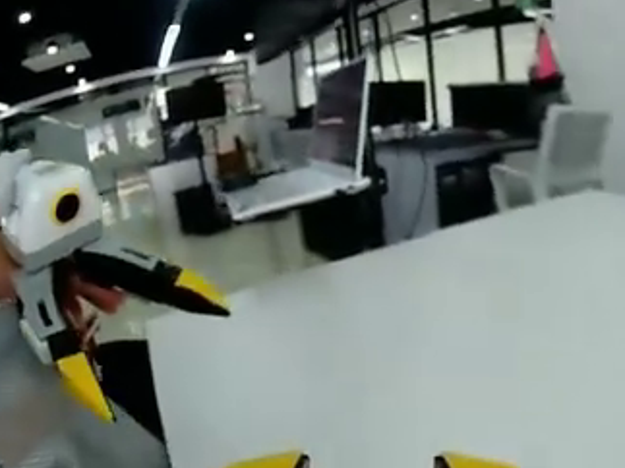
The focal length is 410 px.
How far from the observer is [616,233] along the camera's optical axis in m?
0.655

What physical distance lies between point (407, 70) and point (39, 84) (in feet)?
16.300

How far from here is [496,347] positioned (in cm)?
40.1

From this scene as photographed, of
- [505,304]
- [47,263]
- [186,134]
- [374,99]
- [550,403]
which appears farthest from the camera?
[186,134]

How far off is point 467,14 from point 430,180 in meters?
2.306

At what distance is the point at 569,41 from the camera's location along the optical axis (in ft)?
6.340

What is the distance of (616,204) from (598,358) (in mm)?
721

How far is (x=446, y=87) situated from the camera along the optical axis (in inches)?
142.17

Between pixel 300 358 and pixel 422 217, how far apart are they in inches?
76.69

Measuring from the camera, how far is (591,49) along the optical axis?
1.840m

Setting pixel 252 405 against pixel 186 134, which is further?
pixel 186 134

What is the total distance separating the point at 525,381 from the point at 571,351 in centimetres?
8.0

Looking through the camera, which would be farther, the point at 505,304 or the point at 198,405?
the point at 505,304

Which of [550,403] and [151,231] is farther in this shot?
[151,231]

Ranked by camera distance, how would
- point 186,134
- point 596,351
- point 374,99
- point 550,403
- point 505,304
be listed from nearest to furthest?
point 550,403 < point 596,351 < point 505,304 < point 374,99 < point 186,134

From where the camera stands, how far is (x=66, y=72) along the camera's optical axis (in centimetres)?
467.2

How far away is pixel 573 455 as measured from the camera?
0.776 feet

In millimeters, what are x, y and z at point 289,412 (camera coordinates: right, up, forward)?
(-25, -167, 358)

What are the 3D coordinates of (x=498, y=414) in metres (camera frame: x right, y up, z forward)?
(0.159, -0.159, 0.304)

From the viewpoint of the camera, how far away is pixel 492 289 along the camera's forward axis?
52.7 centimetres

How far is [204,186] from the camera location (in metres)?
3.860

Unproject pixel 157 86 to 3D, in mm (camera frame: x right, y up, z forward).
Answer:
(-2218, 2067, 5201)

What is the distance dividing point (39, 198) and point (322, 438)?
29.1cm
